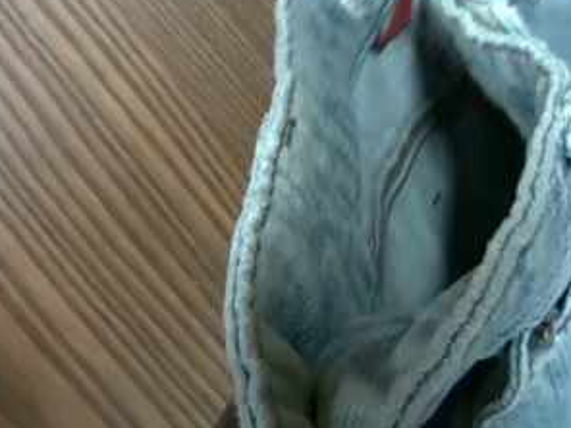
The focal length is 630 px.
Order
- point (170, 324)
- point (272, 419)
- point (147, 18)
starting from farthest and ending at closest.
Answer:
point (170, 324)
point (147, 18)
point (272, 419)

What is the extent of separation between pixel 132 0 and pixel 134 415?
18.1 centimetres

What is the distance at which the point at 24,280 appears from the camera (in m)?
0.271

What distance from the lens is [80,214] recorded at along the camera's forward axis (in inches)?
10.45

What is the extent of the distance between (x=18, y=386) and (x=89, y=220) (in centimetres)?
8.1

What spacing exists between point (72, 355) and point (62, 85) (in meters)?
0.117

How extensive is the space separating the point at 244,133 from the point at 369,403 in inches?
7.68

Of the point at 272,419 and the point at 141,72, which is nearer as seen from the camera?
the point at 272,419

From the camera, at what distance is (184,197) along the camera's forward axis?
0.878 feet

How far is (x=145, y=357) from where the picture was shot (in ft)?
0.936

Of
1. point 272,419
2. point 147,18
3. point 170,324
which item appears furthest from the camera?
point 170,324

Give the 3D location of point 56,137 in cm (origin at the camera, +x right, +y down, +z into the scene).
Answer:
(-9.2, -3.1, 25.6)

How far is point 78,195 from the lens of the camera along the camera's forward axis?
26.3 centimetres

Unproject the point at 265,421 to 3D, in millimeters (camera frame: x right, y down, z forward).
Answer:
(-2, 24, 74)

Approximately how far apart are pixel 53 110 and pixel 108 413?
0.136m

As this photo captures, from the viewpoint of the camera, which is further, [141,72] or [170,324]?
[170,324]

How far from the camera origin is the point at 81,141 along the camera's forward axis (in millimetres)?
258

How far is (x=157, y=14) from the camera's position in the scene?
0.247 meters

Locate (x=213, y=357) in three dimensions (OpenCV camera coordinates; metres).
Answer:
(-0.032, 0.064, 0.288)

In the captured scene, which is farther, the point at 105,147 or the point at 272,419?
the point at 105,147

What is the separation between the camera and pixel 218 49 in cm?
25.2

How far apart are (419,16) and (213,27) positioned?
0.272 ft

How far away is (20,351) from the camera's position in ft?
0.915
